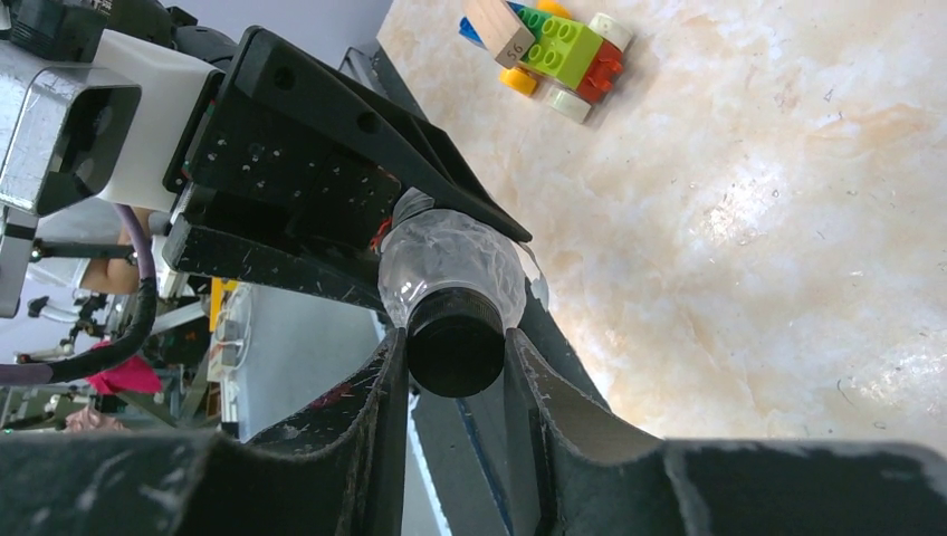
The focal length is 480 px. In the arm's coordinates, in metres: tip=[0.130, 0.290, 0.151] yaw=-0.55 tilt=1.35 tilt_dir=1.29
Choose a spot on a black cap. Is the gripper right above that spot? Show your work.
Black cap: at (455, 323)
Spot straight below the gripper: (680, 380)
Gap right in the picture ≈ 0.013 m (measured in the arm's xy plane; from this camera angle, the point appears left of the landing spot)
Gap up in the picture ≈ 0.000 m
Picture right, in the arm's axes = (cos(yaw), sin(yaw)) = (cos(-0.55), sin(-0.55)) = (0.853, -0.523)
Picture up, in the arm's axes = (-sin(yaw), cos(yaw)) = (0.523, 0.853)
Move = gap right × picture right + gap up × picture up = 0.013 × (0.853, -0.523) + 0.000 × (0.523, 0.853) = (0.011, -0.007) m
Target = tip + move = (0.130, 0.290) + (0.011, -0.007) = (0.141, 0.283) m
Distance to move = √(0.011² + (-0.007)²) = 0.013 m
Lined up (within 0.02 m)? 0.013 < 0.02, so yes
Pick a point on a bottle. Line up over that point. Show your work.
Bottle: at (451, 276)
Spot straight below the gripper: (680, 380)
Gap right in the picture ≈ -0.003 m
Gap up in the picture ≈ 0.020 m
Picture right, in the arm's axes = (cos(yaw), sin(yaw)) = (cos(-0.55), sin(-0.55)) = (0.853, -0.523)
Picture up, in the arm's axes = (-sin(yaw), cos(yaw)) = (0.523, 0.853)
Move = gap right × picture right + gap up × picture up = -0.003 × (0.853, -0.523) + 0.020 × (0.523, 0.853) = (0.008, 0.019) m
Target = tip + move = (0.130, 0.290) + (0.008, 0.019) = (0.138, 0.309) m
Distance to move = √(0.008² + 0.019²) = 0.021 m
Lined up to begin with (within 0.02 m)? 0.021 ≥ 0.02, so no
